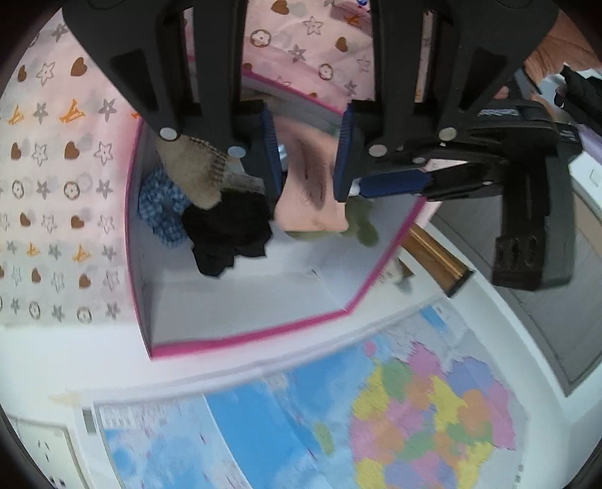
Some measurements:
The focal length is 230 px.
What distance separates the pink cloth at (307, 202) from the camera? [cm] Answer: Approx. 12.0 cm.
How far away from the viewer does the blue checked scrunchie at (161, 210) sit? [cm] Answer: Approx. 16.8 cm.
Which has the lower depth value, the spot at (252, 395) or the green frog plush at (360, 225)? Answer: The spot at (252, 395).
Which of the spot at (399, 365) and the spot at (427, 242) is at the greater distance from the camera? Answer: The spot at (427, 242).
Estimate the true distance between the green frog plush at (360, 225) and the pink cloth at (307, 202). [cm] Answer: Approx. 16.5 cm.
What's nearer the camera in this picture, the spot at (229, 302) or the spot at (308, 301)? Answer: The spot at (229, 302).
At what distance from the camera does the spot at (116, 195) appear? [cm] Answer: Approx. 15.8 cm.
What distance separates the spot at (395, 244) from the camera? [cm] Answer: Approx. 29.1 cm.
